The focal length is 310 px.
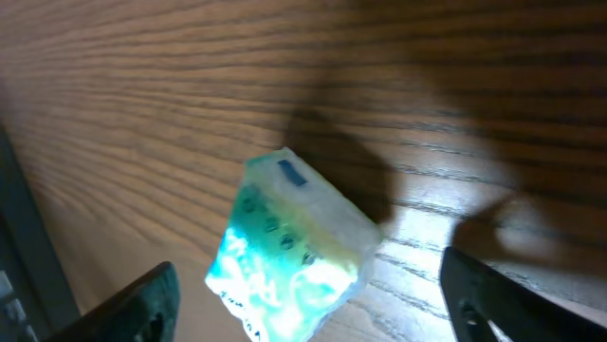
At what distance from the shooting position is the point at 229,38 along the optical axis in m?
0.12

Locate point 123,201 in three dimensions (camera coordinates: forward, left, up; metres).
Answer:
(0.217, 0.126, -0.023)

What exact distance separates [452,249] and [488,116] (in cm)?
3.8

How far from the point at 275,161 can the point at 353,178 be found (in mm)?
28

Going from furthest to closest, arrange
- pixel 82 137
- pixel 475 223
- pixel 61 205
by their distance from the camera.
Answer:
pixel 61 205
pixel 82 137
pixel 475 223

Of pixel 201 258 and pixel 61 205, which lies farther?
pixel 61 205

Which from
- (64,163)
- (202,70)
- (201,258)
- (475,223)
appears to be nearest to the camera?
(475,223)

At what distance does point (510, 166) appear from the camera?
0.08m

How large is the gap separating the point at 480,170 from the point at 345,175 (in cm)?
4.3

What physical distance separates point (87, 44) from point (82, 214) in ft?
0.53

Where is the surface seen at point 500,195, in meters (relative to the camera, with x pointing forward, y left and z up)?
(0.086, -0.056, -0.007)

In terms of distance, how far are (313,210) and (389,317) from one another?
0.202ft

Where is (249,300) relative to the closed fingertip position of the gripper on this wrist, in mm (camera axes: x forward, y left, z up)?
(14, 18, -11)

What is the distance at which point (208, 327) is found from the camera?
0.21m

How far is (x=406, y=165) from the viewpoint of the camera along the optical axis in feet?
0.32

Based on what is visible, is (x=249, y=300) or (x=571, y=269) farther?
(x=249, y=300)

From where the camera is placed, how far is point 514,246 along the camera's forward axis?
0.290 ft

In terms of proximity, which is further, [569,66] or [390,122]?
[390,122]

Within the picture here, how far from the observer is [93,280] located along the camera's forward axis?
0.32 meters

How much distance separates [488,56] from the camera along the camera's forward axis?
77 mm

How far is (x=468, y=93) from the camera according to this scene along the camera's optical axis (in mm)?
83

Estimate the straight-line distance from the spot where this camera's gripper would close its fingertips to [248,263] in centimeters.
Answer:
1.9

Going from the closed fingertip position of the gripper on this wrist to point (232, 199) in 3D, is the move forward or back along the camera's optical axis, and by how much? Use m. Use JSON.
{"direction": "forward", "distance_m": 0.056}

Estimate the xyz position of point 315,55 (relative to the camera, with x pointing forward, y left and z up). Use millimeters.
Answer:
(103, -5, 38)

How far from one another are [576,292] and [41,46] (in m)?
0.31

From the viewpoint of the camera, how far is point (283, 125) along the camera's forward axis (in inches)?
4.73

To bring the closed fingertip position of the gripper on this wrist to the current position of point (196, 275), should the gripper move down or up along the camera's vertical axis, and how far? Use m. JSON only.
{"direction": "down", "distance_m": 0.032}
